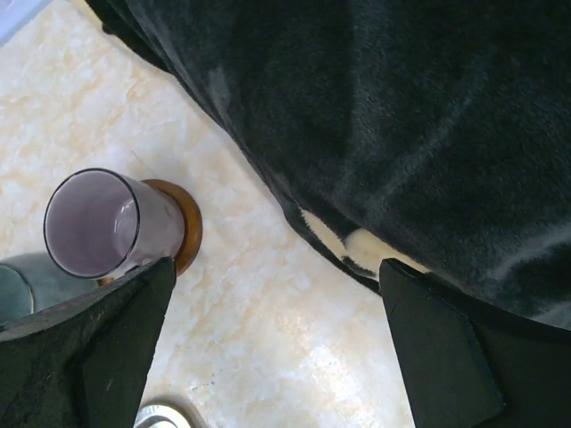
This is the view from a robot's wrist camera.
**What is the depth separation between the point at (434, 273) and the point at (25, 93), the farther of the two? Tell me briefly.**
The point at (25, 93) is 273 mm farther back.

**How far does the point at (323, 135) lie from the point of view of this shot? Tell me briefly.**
137 mm or so.

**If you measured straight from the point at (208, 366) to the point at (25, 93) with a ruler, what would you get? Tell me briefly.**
Somewhere around 392 mm.

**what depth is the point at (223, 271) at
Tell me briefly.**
It's 349 mm away.

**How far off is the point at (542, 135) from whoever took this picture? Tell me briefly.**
Approximately 93 mm.

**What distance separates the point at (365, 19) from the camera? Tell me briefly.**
It's roughly 103 mm from the lens.

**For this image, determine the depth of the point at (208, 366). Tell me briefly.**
It's roughly 341 mm from the lens.

